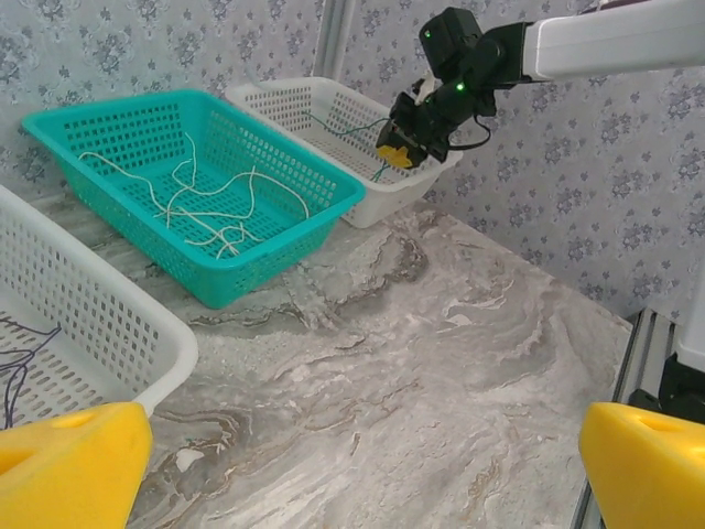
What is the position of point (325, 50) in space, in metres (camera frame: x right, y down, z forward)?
(-0.064, -0.425, 0.851)

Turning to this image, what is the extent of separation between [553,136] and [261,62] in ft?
1.685

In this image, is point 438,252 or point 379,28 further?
point 379,28

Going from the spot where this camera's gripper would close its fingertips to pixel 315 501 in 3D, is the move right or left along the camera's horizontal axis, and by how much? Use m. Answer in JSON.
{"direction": "left", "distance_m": 0.037}

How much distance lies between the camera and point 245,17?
68.2 cm

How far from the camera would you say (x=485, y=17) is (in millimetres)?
686

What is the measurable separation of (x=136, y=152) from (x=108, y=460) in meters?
0.639

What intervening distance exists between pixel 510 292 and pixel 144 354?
0.501 meters

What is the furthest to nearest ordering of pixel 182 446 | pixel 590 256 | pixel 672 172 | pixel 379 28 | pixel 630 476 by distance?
pixel 379 28, pixel 590 256, pixel 672 172, pixel 182 446, pixel 630 476

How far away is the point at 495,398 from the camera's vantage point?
489 millimetres

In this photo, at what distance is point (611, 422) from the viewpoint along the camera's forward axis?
83 mm

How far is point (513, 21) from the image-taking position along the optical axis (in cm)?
66.5

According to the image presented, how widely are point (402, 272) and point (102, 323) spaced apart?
1.254ft

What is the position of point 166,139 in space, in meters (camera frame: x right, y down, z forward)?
(-0.292, -0.192, 0.658)

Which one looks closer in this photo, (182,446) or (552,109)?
(182,446)

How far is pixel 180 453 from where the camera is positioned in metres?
0.363

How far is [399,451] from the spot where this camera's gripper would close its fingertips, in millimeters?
353

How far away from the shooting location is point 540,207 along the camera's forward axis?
2.465 ft

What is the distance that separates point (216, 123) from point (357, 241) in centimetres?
28.4

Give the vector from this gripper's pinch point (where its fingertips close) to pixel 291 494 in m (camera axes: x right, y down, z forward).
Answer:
(-0.057, 0.157, 0.267)

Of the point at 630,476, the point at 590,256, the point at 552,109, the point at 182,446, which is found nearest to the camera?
the point at 630,476

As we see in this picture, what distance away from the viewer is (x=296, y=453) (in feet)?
1.271

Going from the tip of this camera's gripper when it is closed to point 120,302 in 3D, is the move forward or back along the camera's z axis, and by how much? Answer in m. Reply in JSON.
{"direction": "forward", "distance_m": 0.259}

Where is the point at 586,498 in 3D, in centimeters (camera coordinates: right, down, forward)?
(22.7, 23.1, 42.4)

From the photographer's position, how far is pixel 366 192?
0.583 m

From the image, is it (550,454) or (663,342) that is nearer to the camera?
(550,454)

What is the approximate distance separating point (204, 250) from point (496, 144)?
520 mm
